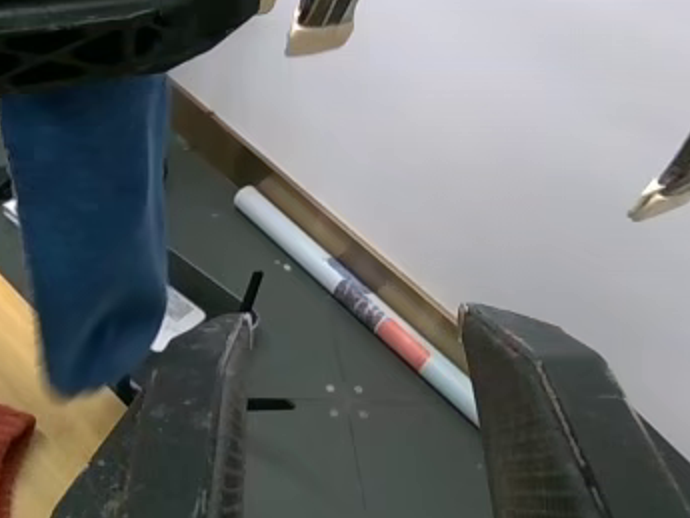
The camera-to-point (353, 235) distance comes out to 126.7 centimeters.
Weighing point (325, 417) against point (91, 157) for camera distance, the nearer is point (91, 157).
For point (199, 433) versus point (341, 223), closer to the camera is point (199, 433).
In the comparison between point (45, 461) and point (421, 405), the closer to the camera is point (45, 461).
